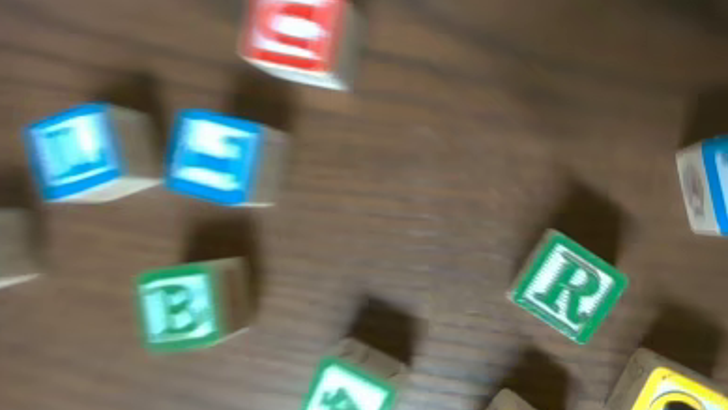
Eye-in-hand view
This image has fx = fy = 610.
Query: How far is pixel x=53, y=397 from me, looking through this camera? I need it in cm.
Result: 27.4 centimeters
Query: In this picture, how far from the camera is pixel x=586, y=77? I need it in cm.
Result: 22.5 centimeters
Query: Where along the depth axis is pixel x=188, y=272, counting from the camera? I need it in cm.
Result: 22.8 centimeters
Query: For this image, is the camera closer to pixel x=29, y=55 or not, when compared with pixel x=324, y=27? (yes/no)
Result: no
